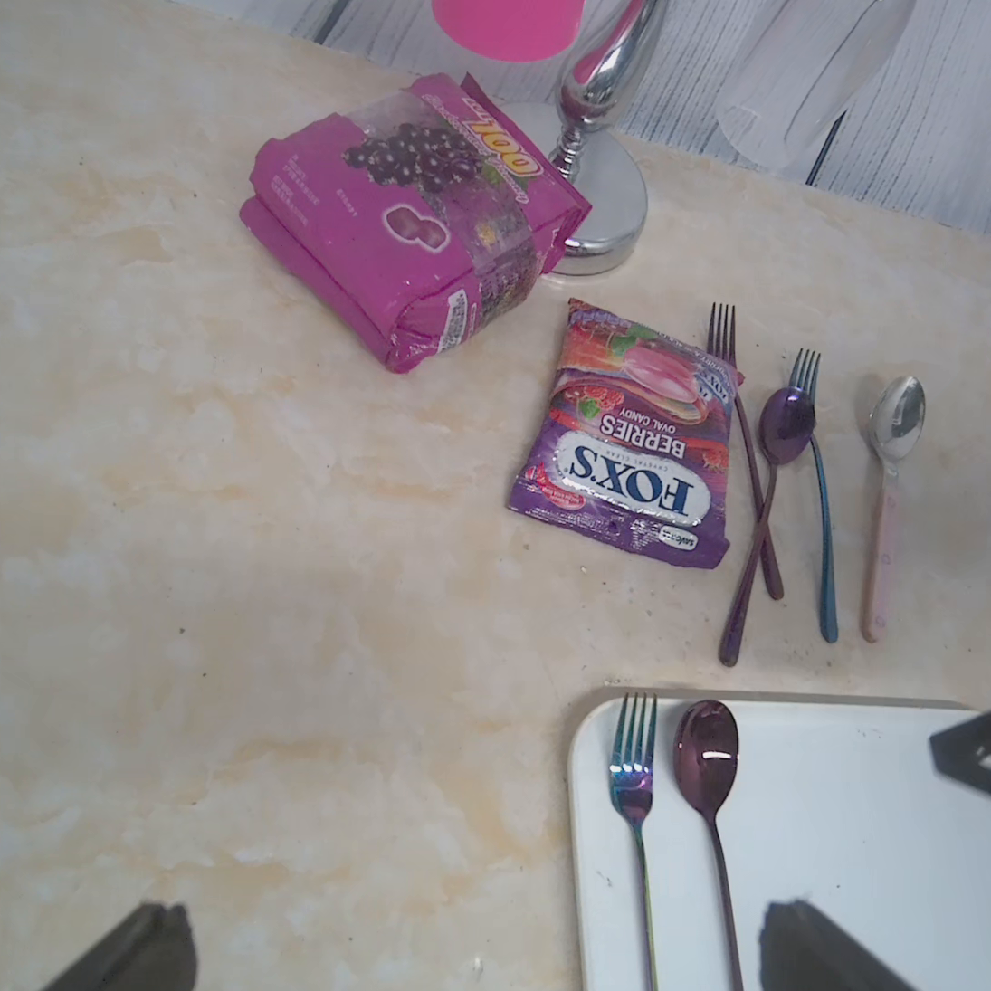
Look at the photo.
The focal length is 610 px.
> Is the pink handle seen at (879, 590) neither left of the centre nor in the exact middle of the photo?
yes
> Was the camera aimed too far left to have the pink handle centred?
yes
